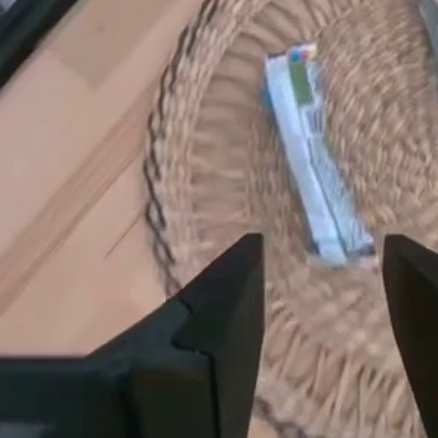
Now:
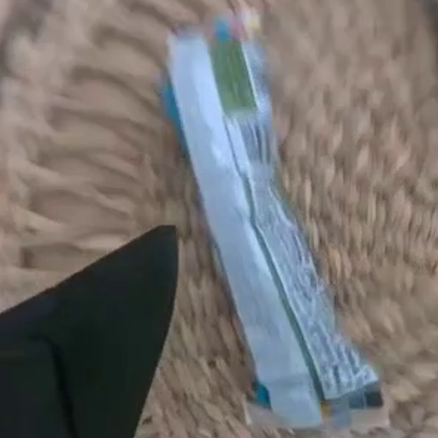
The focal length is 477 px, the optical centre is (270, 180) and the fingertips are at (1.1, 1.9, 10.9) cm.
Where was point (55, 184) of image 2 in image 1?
[206, 141]
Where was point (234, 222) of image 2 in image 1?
[302, 163]
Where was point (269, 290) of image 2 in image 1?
[319, 198]
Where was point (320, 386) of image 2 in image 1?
[344, 244]
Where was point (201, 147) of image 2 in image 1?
[285, 123]
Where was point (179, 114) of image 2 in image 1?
[272, 103]
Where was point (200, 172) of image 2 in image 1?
[284, 137]
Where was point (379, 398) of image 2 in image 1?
[373, 250]
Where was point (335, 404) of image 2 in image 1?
[351, 254]
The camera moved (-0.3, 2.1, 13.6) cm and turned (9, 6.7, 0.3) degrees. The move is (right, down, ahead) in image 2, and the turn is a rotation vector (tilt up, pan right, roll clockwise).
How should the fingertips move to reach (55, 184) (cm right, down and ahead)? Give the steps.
Match in image 1: (206, 141)
Lens distortion: small
Without the rotation = (206, 141) rotated by (-9, -6.7, -0.3) degrees = (148, 217)
Parallax in x = 148 - 55 = 93 px
Pixels from centre = 148 - 270 = -122 px
Depth = (focal length * move right - pixels from centre * move ahead) / parallax = (477 * (-0.3) - (-122) * 13.6) / 93 = (-143.1 - (-1659.2)) / 93 = 1516.1 / 93 = 16.3 cm
Right of the camera = (x - centre x) * depth / focal length = (55 - 270) * 16.3 / 477 = -7.3 cm
Down from the camera = (y - centre y) * depth / focal length = (184 - 180) * 16.3 / 477 = 0.1 cm
Offset = (right, down, depth) - fingertips = (-7.3, 0.1, 16.3) - (1.1, 1.9, 10.9) = (-8.4, -1.8, 5.4) cm
If I closed now, would that point be between the fingertips? no
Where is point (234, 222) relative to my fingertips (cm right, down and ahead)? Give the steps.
Match in image 1: (302, 163)
Lens distortion: small
Without the rotation = (302, 163) rotated by (-9, -6.7, -0.3) degrees = (246, 238)
Parallax in y = 238 - 222 = 16 px
Pixels from centre = 238 - 180 = 58 px
Depth = (focal length * move down - pixels from centre * move ahead) / parallax = (477 * 2.1 - 58 * 13.6) / 16 = (1001.7 - 788.8) / 16 = 212.9 / 16 = 13.3 cm
Right of the camera = (x - centre x) * depth / focal length = (234 - 270) * 13.3 / 477 = -1.0 cm
Down from the camera = (y - centre y) * depth / focal length = (222 - 180) * 13.3 / 477 = 1.2 cm
Offset = (right, down, depth) - fingertips = (-1.0, 1.2, 13.3) - (1.1, 1.9, 10.9) = (-2.1, -0.7, 2.4) cm
If I closed now, would that point be between the fingertips? no
